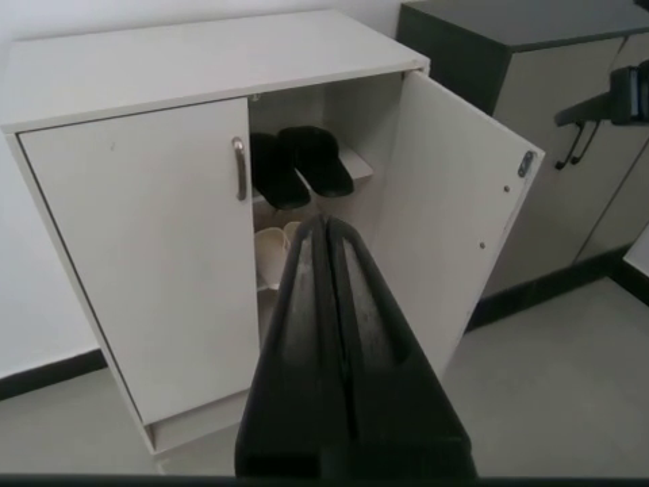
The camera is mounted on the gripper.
> Using depth, how far is the point at (337, 94) from the cabinet seen at (196, 56)? In inches, please.
12.7 inches
> What depth does the camera see the cabinet seen at (196, 56) at? In inches, please.
21.2 inches
> Please report the distance between the lens and the point at (337, 94). In inches, please.
31.6 inches
> If I'm looking through this camera, how far away is the point at (264, 33)? In inches, please.
24.5 inches
> If I drew a straight line from the point at (264, 33) to the point at (131, 61), how long would it be? In inches, please.
7.7 inches
> Estimate the camera's range to the point at (605, 252). In inches, please.
50.3 inches
